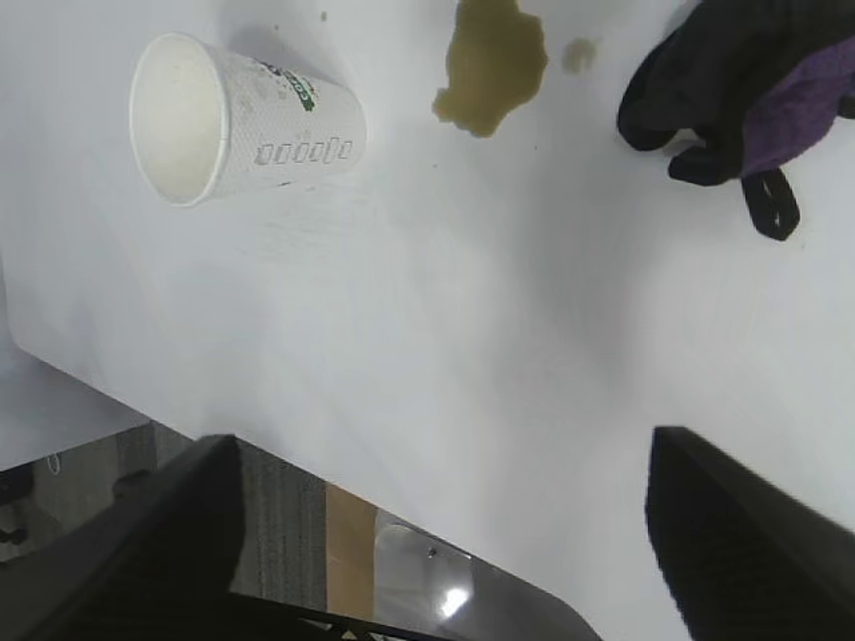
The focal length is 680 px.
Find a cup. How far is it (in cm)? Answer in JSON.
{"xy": [227, 123], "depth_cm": 32.9}
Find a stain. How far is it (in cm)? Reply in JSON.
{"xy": [497, 59], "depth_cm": 36.7}
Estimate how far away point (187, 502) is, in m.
0.10
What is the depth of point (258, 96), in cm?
34.5
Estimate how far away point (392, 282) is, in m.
0.44
